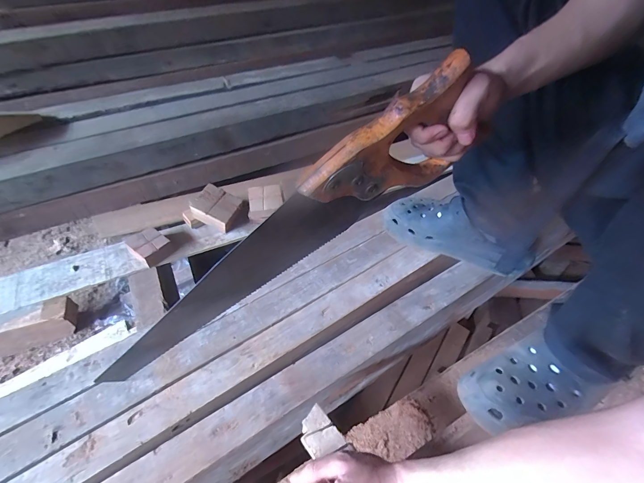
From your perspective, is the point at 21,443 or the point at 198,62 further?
the point at 198,62

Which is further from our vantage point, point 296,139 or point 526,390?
point 296,139

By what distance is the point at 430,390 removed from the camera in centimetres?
50.8

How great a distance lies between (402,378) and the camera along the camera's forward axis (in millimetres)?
782

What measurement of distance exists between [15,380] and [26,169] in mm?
538

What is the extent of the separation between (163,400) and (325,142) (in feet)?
2.958

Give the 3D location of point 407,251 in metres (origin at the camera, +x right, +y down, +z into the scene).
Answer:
(0.158, 0.019, 0.591)

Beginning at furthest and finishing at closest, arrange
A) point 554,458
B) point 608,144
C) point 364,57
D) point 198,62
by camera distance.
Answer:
point 364,57 → point 198,62 → point 608,144 → point 554,458

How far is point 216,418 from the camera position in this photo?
0.398 metres

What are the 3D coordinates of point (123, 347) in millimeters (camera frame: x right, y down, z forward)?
(-289, 154, 466)

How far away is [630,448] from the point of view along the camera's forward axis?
178 mm

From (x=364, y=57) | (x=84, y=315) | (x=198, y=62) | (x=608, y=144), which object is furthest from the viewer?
(x=364, y=57)

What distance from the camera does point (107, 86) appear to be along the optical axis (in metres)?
1.048

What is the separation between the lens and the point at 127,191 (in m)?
0.875

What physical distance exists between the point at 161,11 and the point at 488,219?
1.305 metres

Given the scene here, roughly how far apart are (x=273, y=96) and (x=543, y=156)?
2.788 ft

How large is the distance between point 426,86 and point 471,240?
33.0cm

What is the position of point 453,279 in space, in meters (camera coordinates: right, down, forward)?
(0.225, 0.065, 0.545)

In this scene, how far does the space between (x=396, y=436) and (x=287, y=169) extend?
839 mm

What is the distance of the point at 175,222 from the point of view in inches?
33.95

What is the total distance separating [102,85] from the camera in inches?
41.01

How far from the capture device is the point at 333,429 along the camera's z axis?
0.370 metres

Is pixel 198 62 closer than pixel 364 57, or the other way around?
pixel 198 62
